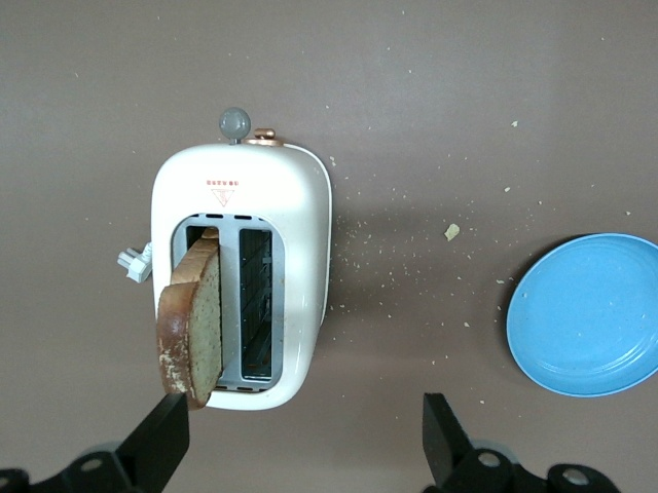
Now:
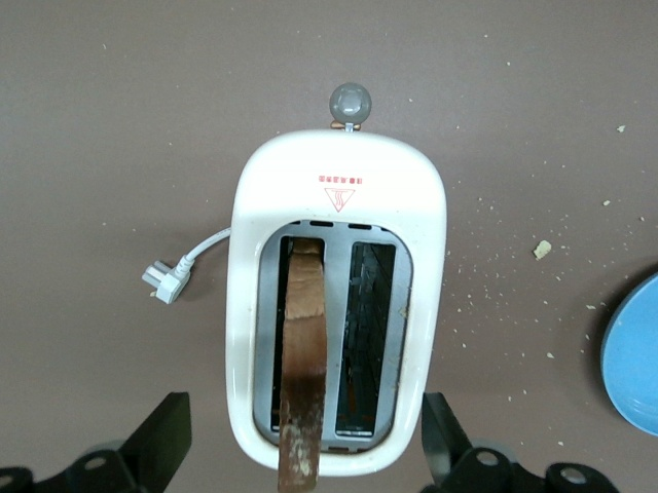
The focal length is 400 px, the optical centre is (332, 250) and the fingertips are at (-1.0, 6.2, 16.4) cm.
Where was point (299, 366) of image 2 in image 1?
[168, 315]
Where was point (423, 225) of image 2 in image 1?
[287, 215]
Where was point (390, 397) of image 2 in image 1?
[279, 349]
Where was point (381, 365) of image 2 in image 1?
[272, 323]
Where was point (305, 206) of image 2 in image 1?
[199, 203]
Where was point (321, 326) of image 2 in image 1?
[190, 288]
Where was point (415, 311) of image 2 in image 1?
[289, 281]
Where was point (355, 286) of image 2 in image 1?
[267, 264]
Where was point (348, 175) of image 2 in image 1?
[227, 179]
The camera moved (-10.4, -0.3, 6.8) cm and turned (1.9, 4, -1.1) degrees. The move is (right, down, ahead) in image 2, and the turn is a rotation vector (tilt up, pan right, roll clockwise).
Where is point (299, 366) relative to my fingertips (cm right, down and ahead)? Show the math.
Same point in image 1: (168, 315)
Lens distortion: small
Corrected for the turn = (168, 315) rotated by (-1.9, -4, 1.1) degrees = (132, 327)
Parallax in x = 132 − 299 = -167 px
Pixels from centre = 132 − 332 = -200 px
Depth = (focal length × move right − pixels from centre × move ahead) / parallax = (400 × (-10.4) − (-200) × 6.8) / (-167) = (-4160 − (-1360)) / (-167) = -2800 / (-167) = 16.8 cm
Right of the camera = (x − centre x) × depth / focal length = (299 − 332) × 16.8 / 400 = -1.4 cm
Down from the camera = (y − centre y) × depth / focal length = (366 − 250) × 16.8 / 400 = 4.9 cm
Offset = (right, down, depth) − fingertips = (-1.4, 4.9, 16.8) − (-1.0, 6.2, 16.4) = (-0.4, -1.3, 0.4) cm
Between the fingers? maybe
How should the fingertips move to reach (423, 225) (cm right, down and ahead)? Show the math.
Same point in image 1: (287, 215)
Lens distortion: small
Corrected for the turn = (287, 215) rotated by (-1.9, -4, 1.1) degrees = (259, 227)
Parallax in x = 259 − 423 = -164 px
Pixels from centre = 259 − 332 = -73 px
Depth = (focal length × move right − pixels from centre × move ahead) / parallax = (400 × (-10.4) − (-73) × 6.8) / (-164) = (-4160 − (-496.4)) / (-164) = -3663.6 / (-164) = 22.3 cm
Right of the camera = (x − centre x) × depth / focal length = (423 − 332) × 22.3 / 400 = 5.1 cm
Down from the camera = (y − centre y) × depth / focal length = (225 − 250) × 22.3 / 400 = -1.4 cm
Offset = (right, down, depth) − fingertips = (5.1, -1.4, 22.3) − (-1.0, 6.2, 16.4) = (6.1, -7.6, 5.9) cm
Between the fingers? no
